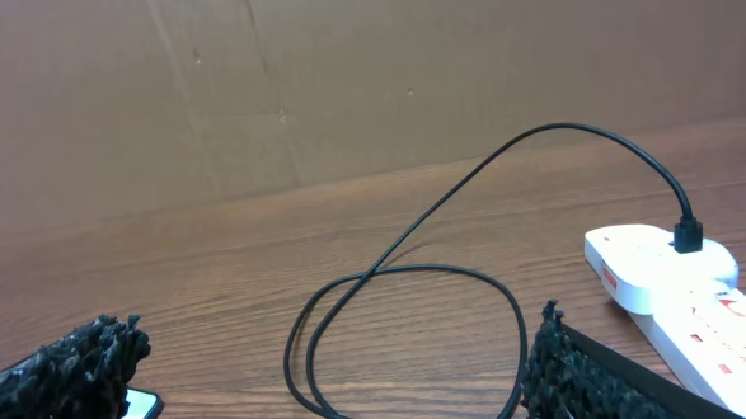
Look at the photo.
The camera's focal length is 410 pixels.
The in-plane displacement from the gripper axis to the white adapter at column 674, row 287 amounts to 21 cm right and 9 cm down.
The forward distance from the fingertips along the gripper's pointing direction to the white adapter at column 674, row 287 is 14 cm.
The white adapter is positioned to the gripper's right.
